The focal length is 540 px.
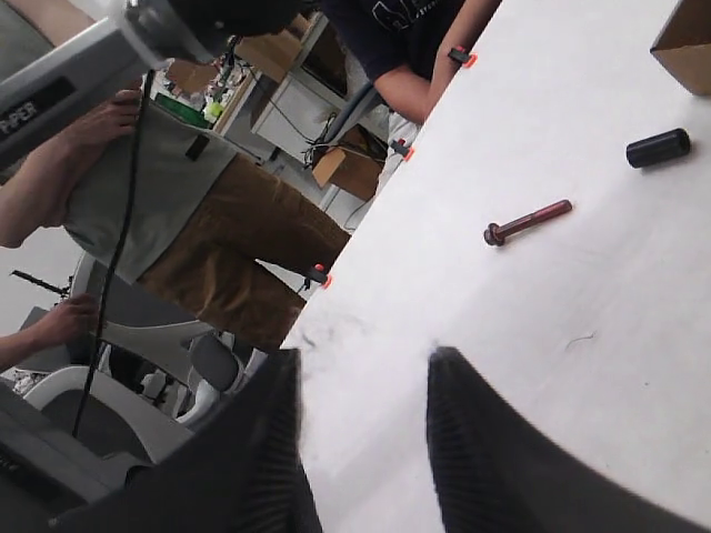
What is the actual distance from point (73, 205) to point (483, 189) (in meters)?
0.659

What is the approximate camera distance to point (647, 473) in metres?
0.263

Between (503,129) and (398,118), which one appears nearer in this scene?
(503,129)

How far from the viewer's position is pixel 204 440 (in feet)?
0.259

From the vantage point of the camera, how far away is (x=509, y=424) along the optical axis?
88 mm

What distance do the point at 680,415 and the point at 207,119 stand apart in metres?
2.367

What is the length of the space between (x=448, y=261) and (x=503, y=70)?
217mm

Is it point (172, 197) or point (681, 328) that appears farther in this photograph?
point (172, 197)

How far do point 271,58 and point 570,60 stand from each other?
4.844 feet

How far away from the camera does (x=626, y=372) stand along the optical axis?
0.969 feet

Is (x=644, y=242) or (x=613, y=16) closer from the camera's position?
(x=644, y=242)

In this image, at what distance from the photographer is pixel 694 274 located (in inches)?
11.45

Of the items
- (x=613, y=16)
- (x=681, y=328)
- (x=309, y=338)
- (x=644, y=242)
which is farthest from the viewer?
(x=309, y=338)

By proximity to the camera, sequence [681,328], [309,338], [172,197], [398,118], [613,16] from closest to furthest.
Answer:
[681,328], [613,16], [309,338], [172,197], [398,118]

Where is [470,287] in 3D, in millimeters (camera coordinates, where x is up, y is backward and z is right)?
(-36, -432, 88)

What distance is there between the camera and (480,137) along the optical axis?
1.729 feet

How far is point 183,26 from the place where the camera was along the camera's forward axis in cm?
28.9

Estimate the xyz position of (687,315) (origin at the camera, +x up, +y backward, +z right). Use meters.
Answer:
(-0.038, -0.284, 0.169)

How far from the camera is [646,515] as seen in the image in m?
0.066

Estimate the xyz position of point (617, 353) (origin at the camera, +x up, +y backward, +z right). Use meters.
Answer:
(-0.062, -0.305, 0.143)

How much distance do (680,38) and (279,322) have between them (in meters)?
0.785

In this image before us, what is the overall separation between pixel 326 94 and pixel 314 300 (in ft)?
5.104

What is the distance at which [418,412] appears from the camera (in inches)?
16.19
